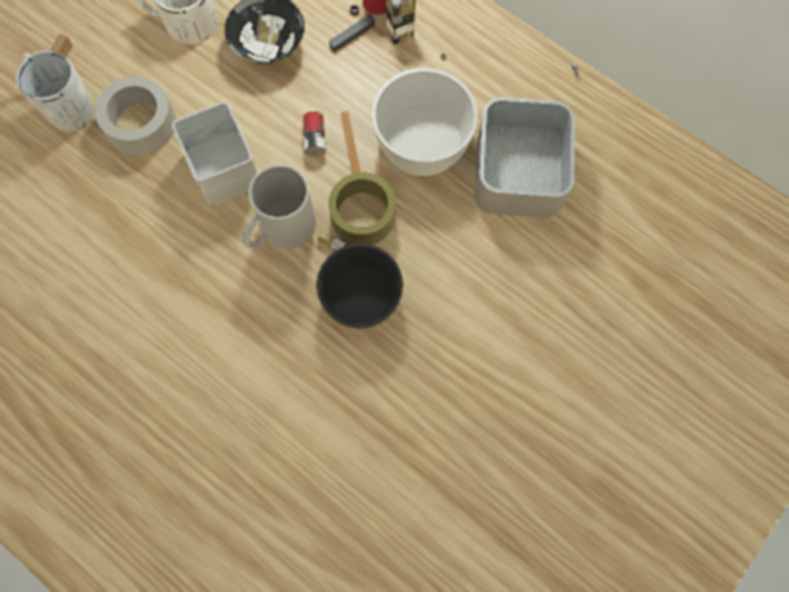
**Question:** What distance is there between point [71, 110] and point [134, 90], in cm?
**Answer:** 10 cm

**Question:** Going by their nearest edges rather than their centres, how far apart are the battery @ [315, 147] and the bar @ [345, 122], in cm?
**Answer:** 3 cm

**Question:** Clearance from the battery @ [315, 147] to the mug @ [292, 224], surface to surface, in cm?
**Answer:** 7 cm

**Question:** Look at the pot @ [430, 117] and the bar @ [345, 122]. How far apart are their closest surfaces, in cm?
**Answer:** 4 cm

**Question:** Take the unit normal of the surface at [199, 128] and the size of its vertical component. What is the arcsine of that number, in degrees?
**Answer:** 0°

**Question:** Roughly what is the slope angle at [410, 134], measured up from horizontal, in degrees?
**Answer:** 0°

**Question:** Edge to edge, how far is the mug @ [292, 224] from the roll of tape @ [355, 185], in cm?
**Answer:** 2 cm

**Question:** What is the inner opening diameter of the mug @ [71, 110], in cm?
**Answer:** 8 cm

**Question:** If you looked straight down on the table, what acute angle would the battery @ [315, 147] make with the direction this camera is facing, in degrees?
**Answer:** 6°

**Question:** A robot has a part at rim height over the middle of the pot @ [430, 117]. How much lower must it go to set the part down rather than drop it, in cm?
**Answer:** 7 cm

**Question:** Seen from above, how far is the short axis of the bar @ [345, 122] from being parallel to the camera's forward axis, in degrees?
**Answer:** 79°

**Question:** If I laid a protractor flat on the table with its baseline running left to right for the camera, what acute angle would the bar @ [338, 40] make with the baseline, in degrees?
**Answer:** 38°

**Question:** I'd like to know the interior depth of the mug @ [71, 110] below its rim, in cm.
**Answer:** 10 cm

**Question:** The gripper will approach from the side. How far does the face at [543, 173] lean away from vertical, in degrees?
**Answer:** 90°

